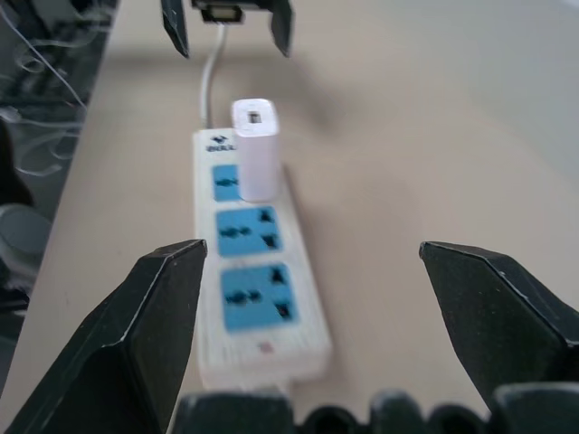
**For the white charger seen at (254,117), is its width over 10 millimetres? Yes or no?**
yes

**how long is the white charger seen at (254,117) actually, not in the image
(in mm)**
58 millimetres

**What depth would a depth sensor at the camera report for the white charger seen at (254,117) in mm?**
192 millimetres

